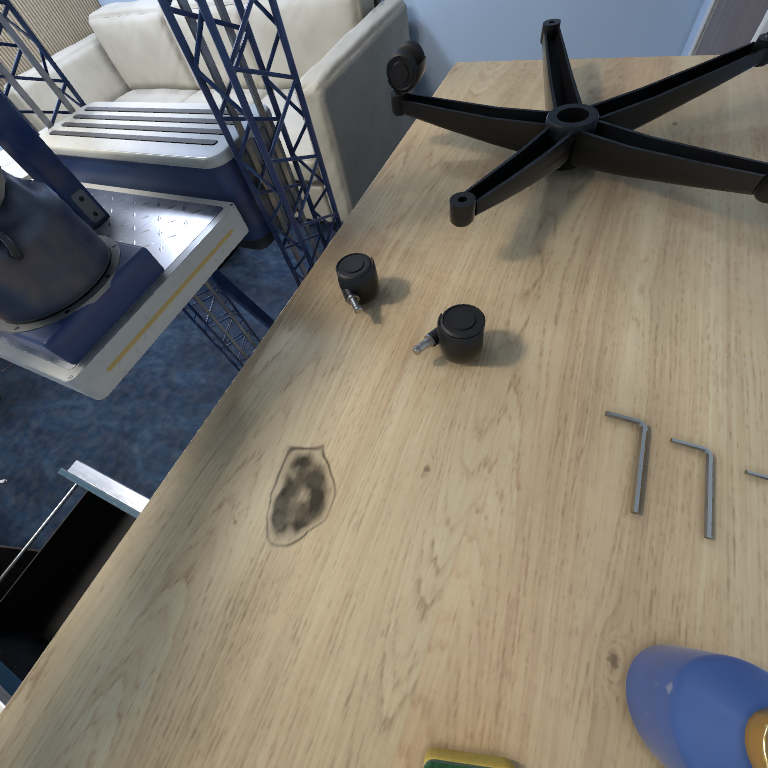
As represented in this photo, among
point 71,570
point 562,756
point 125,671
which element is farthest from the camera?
point 71,570

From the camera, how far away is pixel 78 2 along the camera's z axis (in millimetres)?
2429

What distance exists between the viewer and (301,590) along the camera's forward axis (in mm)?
338

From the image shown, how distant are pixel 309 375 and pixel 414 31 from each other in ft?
7.989

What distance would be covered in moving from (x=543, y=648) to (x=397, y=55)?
2.571ft

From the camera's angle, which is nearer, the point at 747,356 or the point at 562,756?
the point at 562,756

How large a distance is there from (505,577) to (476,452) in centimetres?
11.6

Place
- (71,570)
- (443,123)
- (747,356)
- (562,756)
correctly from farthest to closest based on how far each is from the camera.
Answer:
(71,570), (443,123), (747,356), (562,756)

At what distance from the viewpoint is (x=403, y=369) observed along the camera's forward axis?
0.446 meters

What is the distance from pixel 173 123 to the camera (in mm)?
575

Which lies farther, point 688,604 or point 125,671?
point 125,671

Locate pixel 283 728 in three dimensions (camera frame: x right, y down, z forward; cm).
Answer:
(-8.1, 27.7, 28.9)

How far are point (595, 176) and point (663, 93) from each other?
14.0 cm

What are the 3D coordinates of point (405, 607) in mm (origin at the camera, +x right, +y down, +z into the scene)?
(19, 197, 318)

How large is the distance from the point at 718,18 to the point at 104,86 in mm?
3457

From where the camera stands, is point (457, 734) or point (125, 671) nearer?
point (457, 734)

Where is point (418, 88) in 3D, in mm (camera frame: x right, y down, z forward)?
(208, -1784, 2176)

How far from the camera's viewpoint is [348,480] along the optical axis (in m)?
0.385

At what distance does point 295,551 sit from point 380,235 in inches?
18.68

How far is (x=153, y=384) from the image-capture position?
168.0 cm

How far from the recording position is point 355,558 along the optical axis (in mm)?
345

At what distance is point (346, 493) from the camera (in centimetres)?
37.8

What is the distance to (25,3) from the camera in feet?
7.272
